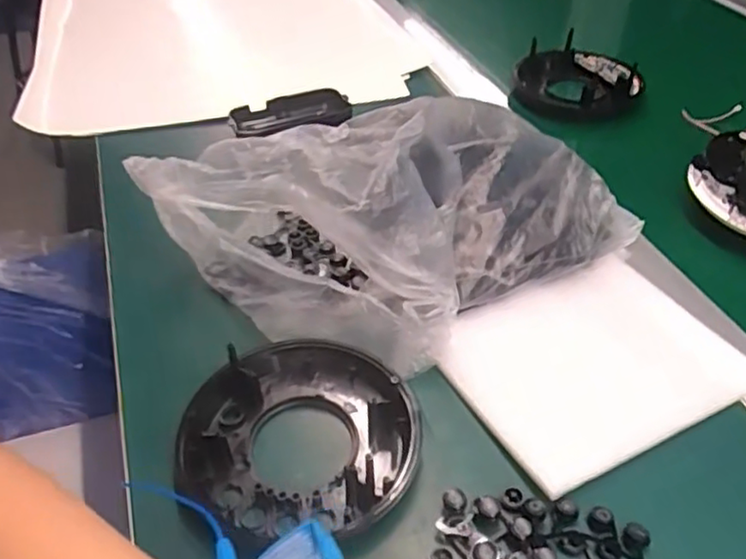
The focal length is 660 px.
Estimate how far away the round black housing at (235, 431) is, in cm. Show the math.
Edges: (175, 445), (421, 445)
True size: about 13.9 cm
Size in the image = 421 - 175 = 246 px
Depth = focal length * true size / size in the image = 660 * 13.9 / 246 = 37.3 cm
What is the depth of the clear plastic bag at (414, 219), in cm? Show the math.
Edges: (124, 160), (642, 226)
True size: about 37.1 cm
Size in the image = sqrt((642 - 124)^2 + (226 - 160)^2) = 522 px
Depth = focal length * true size / size in the image = 660 * 37.1 / 522 = 46.9 cm
